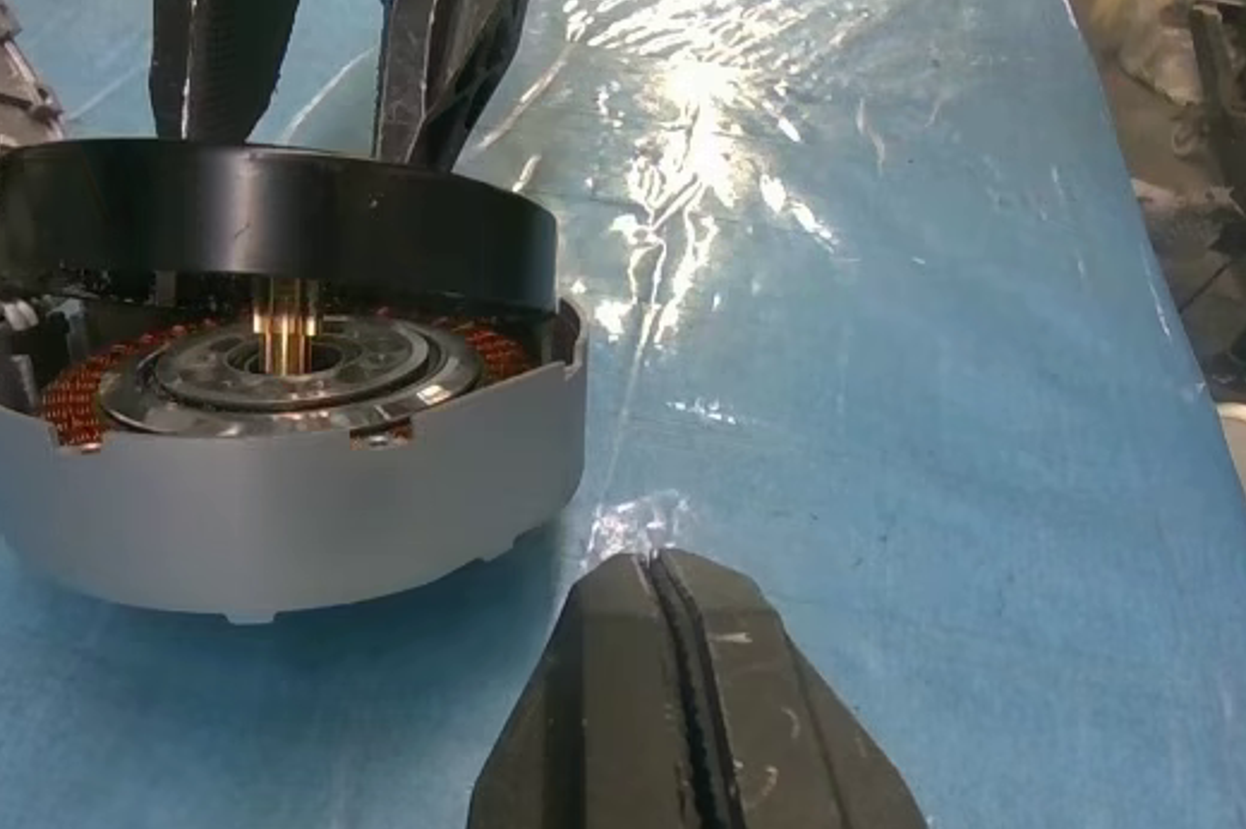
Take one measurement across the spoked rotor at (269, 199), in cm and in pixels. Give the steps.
Real span ≈ 1.3 cm
Opposite edges: (266, 277), (272, 148)
Apparent span = √((272 − 266)² + (277 − 148)²) = 129 px
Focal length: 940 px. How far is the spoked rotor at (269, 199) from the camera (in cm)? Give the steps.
Distance = focal length × real span / apparent span = 940 × 1.3 / 129 = 9.5 cm
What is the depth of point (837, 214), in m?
0.239
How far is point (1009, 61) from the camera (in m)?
0.300
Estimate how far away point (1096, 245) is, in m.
0.236
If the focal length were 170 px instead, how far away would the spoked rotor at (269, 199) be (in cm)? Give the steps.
Distance = focal length × real span / apparent span = 170 × 1.3 / 129 = 1.7 cm
